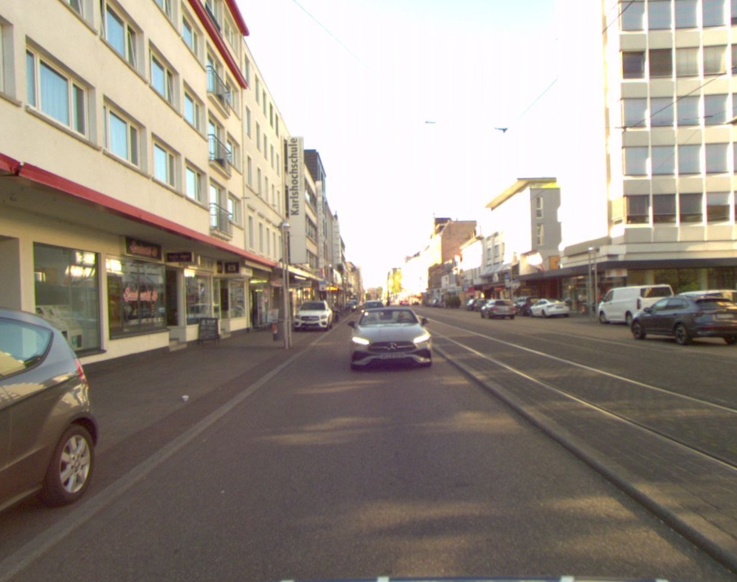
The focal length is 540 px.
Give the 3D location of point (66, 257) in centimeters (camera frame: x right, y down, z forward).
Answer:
(-724, -79, 1333)

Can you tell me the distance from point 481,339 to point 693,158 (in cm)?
2557

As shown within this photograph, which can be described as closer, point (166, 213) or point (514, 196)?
point (166, 213)

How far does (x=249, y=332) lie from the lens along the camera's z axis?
28435 millimetres

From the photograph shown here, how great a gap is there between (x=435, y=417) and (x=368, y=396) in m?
2.25

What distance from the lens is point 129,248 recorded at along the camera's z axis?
14555 millimetres

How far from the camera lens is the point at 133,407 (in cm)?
910

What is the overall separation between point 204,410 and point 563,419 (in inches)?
215

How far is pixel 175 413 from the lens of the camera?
8.47 metres

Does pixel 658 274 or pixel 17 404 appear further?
pixel 658 274

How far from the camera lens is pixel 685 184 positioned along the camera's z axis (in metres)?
35.4

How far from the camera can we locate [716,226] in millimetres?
35181

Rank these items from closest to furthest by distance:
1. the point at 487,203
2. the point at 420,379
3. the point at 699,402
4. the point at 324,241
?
the point at 699,402
the point at 420,379
the point at 324,241
the point at 487,203

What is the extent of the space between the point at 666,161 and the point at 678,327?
2412cm

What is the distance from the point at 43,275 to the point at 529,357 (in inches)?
474

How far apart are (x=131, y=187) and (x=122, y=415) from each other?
8554 millimetres

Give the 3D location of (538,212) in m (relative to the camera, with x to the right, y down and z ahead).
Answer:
(17.56, -8.01, 55.96)

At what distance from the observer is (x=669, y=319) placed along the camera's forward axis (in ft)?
53.9

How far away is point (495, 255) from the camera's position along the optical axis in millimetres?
73790

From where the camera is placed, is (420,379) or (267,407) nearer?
(267,407)

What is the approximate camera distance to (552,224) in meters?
55.9

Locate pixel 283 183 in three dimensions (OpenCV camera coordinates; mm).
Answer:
(-6343, -8002, 41434)

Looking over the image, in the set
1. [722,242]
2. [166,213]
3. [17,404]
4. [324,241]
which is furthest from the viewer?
[324,241]
